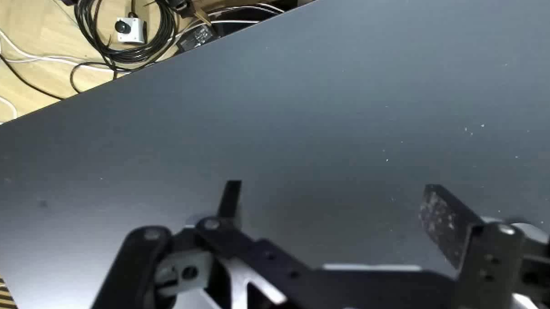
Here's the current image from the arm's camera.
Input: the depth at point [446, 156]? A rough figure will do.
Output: About 42 cm
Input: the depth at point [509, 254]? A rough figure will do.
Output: About 10 cm
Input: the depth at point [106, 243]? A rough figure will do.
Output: About 47 cm
